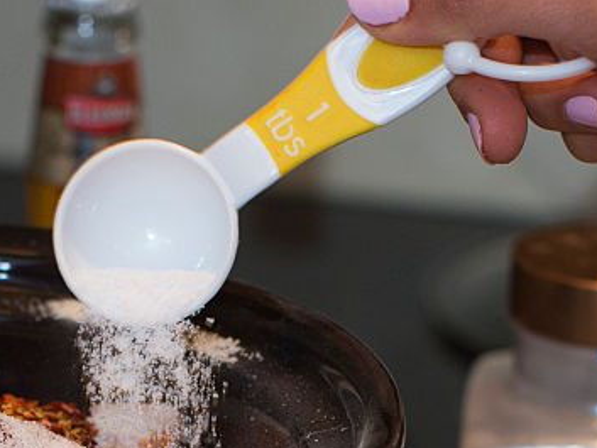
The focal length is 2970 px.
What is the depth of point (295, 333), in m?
0.66
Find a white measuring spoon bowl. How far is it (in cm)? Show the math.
Location: (146, 232)
Edges: (107, 316), (185, 147)
Apparent size = √((185 − 107)² + (316 − 147)²) = 186 px
Actual size ≈ 4.3 cm
Distance = focal length × actual size ÷ apparent size = 2970 × 4.3 ÷ 186 = 68.7 cm
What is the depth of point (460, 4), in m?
0.65
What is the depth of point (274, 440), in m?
0.66
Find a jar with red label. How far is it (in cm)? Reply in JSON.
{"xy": [83, 80], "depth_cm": 95.1}
